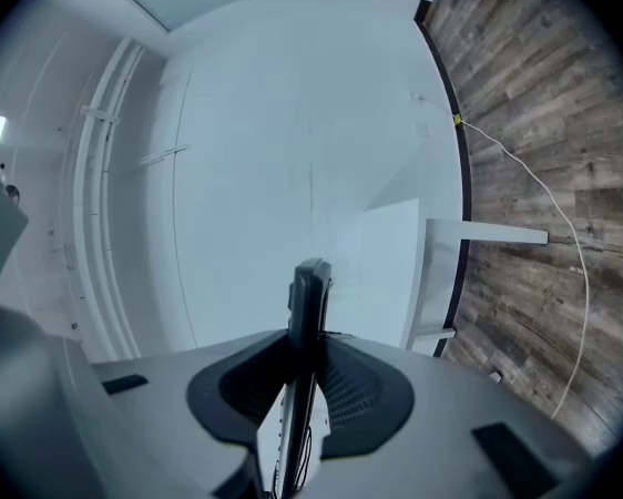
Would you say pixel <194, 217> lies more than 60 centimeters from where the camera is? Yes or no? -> Yes.
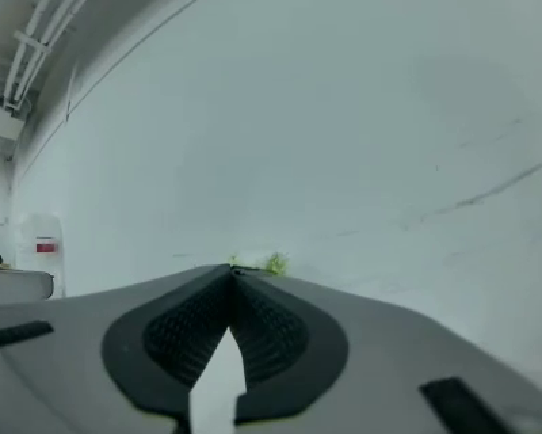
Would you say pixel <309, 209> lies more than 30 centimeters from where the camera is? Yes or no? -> Yes.
